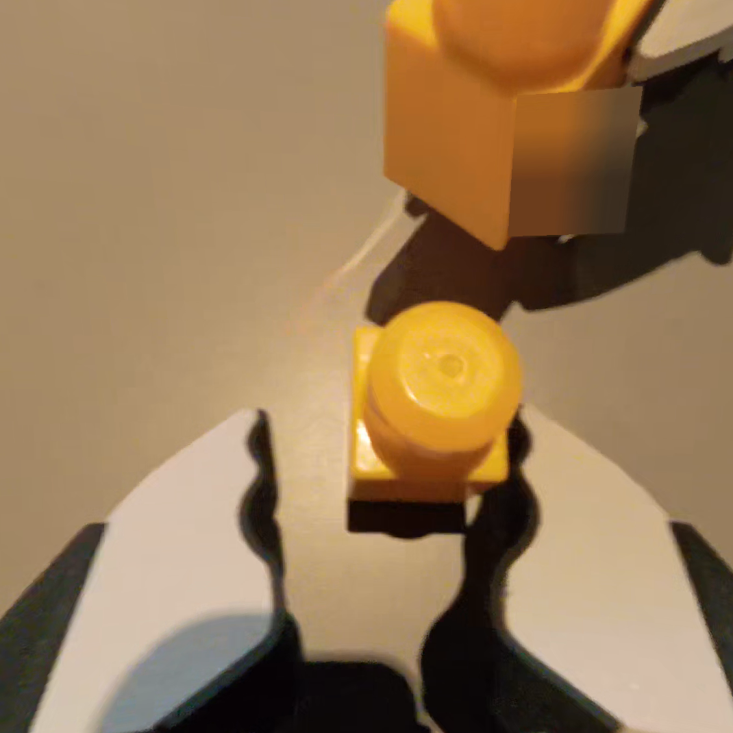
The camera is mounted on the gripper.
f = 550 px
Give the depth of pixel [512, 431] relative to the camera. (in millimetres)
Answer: 122 millimetres
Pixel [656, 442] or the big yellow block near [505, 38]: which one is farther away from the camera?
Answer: Pixel [656, 442]
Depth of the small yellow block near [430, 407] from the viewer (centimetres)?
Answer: 9.1 centimetres
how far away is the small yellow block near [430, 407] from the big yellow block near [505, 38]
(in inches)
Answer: 2.1 inches
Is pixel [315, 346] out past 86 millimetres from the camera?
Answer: Yes
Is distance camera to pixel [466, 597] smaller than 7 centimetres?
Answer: No
